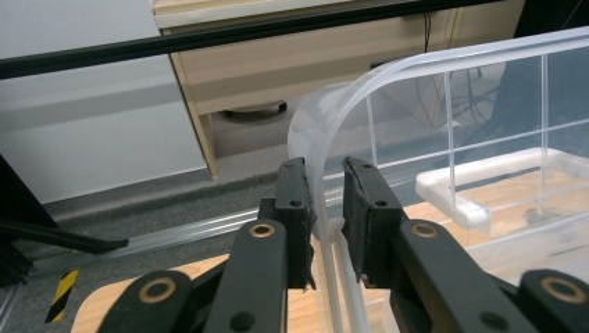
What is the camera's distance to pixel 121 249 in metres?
1.127

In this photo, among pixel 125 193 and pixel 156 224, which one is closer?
pixel 156 224

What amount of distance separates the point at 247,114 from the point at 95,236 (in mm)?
1024

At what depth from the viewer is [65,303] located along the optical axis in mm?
973

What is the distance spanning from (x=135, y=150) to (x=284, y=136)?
0.725 metres

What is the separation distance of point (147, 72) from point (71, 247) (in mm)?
680

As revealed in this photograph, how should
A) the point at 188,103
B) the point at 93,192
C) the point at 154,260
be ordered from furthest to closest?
the point at 93,192 > the point at 188,103 > the point at 154,260

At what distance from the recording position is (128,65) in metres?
1.043

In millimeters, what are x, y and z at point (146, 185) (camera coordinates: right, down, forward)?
(-663, 86, 1339)

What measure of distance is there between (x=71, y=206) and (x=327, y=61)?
4.126ft

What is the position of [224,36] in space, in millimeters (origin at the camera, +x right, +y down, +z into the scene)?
(-187, -341, 792)

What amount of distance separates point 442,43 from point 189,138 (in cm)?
119.0

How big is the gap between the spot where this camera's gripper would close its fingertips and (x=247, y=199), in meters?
1.217

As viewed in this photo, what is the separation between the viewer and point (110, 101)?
1093 millimetres

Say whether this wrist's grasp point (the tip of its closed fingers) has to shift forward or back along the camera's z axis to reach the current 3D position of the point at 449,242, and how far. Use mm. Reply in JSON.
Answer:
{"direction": "back", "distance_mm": 46}

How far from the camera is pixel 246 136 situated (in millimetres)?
1667

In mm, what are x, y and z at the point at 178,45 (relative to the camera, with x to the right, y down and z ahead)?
(-301, -312, 773)

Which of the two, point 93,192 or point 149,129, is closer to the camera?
point 149,129

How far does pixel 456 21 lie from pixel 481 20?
12.2cm

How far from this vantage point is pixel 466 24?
1.307 metres

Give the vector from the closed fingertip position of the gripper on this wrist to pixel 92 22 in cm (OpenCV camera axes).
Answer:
(-64.3, -45.5, 81.9)

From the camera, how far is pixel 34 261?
1.111 m

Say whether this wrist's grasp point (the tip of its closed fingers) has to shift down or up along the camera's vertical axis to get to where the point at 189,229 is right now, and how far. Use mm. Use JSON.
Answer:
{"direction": "down", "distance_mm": 242}

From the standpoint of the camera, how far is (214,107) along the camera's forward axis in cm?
124.5

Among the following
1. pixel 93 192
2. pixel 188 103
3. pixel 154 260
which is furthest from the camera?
pixel 93 192

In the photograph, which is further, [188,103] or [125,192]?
[125,192]

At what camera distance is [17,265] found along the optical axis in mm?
1035
